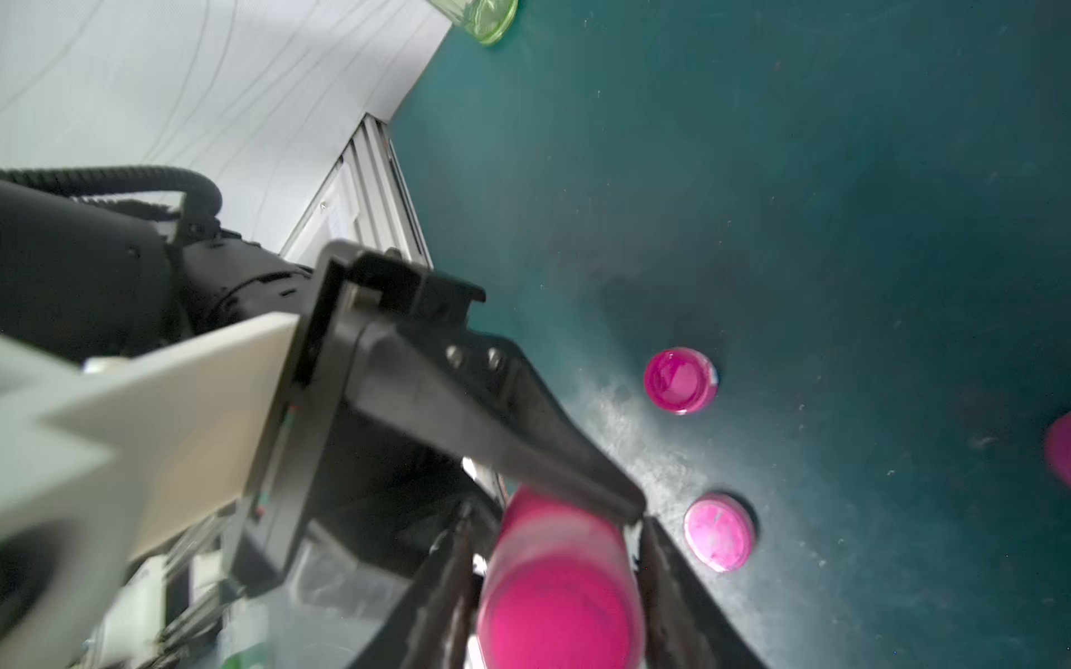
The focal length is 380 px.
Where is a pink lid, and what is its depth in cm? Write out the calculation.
Location: (682, 374)
Opposite edges: (646, 389), (715, 371)
Span in the image = √((715 − 646)² + (389 − 371)²) = 71 px
Physical span ≈ 3.8 cm
Distance from the camera = focal length × physical span / span in the image = 380 × 3.8 / 71 = 20.3 cm
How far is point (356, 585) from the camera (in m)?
0.098
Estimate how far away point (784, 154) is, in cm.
20.9
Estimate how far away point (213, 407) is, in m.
0.089
